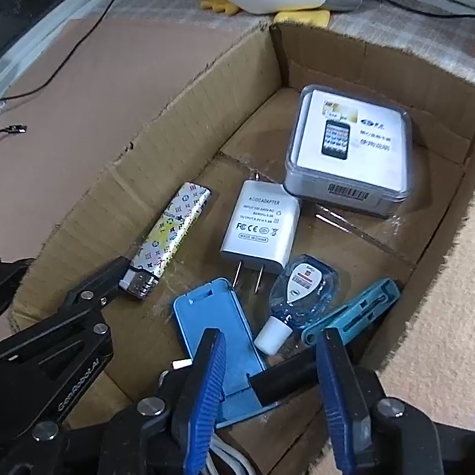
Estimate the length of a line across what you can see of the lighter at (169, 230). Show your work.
Real span: about 8.3 cm
Opposite edges: (130, 295), (198, 184)
Span in pixels = sqrt((198 - 130)^2 + (295 - 184)^2) = 130 px
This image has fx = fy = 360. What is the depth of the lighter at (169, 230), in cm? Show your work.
Distance from the camera = focal length * real span / span in pixels = 360 * 8.3 / 130 = 23.0 cm
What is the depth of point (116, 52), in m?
0.348
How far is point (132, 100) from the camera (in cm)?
30.1
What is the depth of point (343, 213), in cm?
21.0
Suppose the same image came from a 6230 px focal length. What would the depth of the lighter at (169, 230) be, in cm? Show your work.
Distance from the camera = focal length * real span / span in pixels = 6230 * 8.3 / 130 = 397.8 cm
